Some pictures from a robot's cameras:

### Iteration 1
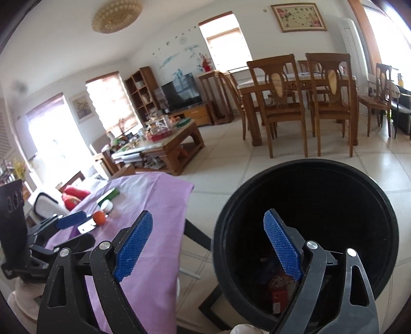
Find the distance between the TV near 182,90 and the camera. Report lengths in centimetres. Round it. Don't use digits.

three hundred thirty-two centimetres

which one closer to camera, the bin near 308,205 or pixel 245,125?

the bin near 308,205


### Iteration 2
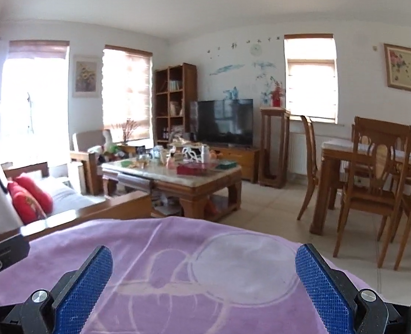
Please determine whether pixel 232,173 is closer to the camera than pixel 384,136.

no

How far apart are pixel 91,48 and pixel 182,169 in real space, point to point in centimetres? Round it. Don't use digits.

two hundred ninety-nine centimetres

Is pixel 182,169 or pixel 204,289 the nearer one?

pixel 204,289

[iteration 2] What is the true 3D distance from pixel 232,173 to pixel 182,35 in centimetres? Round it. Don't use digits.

three hundred fifty-four centimetres

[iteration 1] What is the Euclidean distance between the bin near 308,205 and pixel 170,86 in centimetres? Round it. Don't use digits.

three hundred ninety-four centimetres

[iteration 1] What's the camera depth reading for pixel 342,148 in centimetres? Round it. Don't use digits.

one hundred thirty centimetres

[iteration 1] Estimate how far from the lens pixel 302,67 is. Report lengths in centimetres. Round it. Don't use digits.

two hundred eighteen centimetres

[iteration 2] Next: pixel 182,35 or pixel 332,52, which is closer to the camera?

pixel 332,52

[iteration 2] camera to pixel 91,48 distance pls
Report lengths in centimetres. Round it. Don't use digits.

three hundred twenty centimetres

